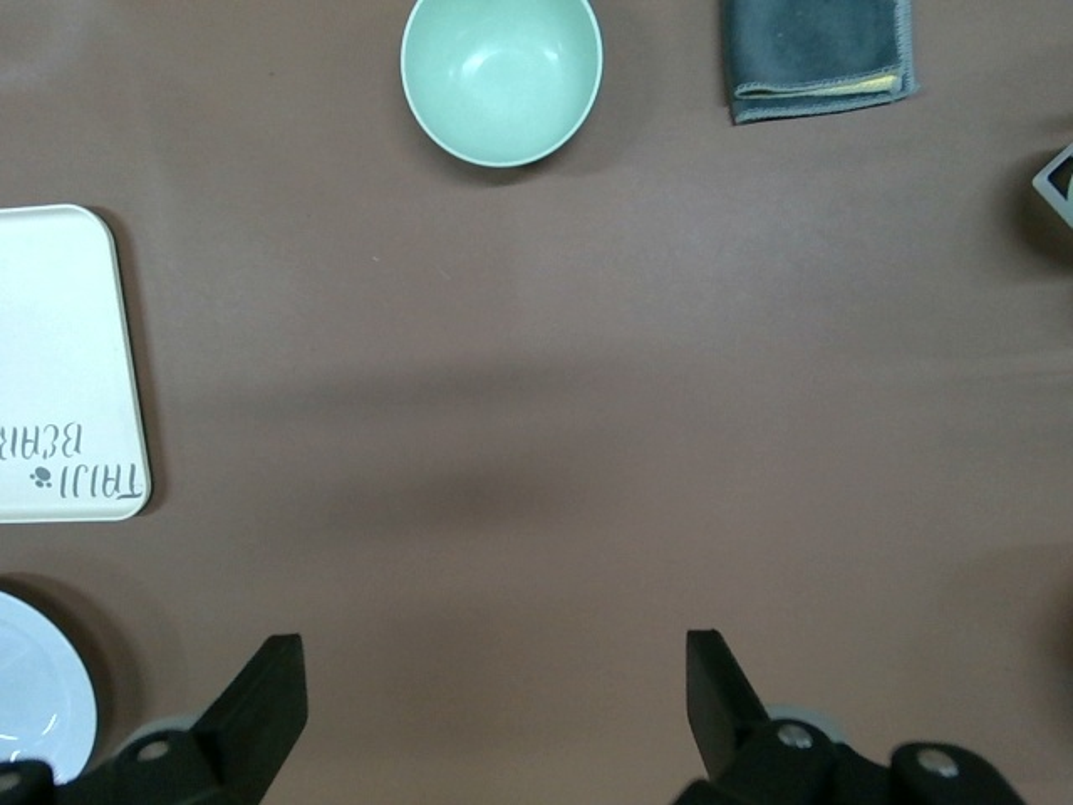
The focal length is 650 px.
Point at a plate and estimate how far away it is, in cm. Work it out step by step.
Location: (72, 443)
Edges: (75, 207), (75, 519)
Apparent size = 519 − 207 = 312 px
Actual size ≈ 26.8 cm
Depth = focal length × actual size / apparent size = 650 × 26.8 / 312 = 55.8 cm
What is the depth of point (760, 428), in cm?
49.8
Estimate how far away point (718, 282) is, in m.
0.485
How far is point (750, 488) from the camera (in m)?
0.507
